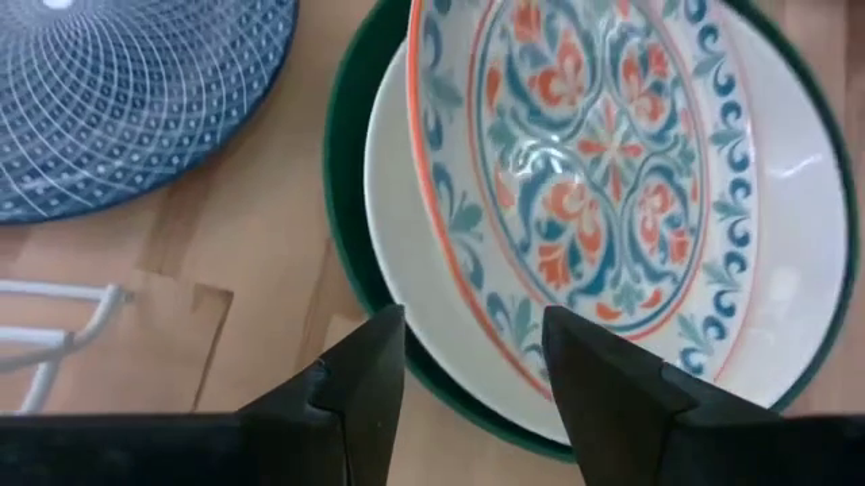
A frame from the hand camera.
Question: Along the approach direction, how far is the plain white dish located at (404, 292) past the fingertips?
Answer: Around 47 millimeters

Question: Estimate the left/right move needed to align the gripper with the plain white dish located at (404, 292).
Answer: Left 22 millimeters

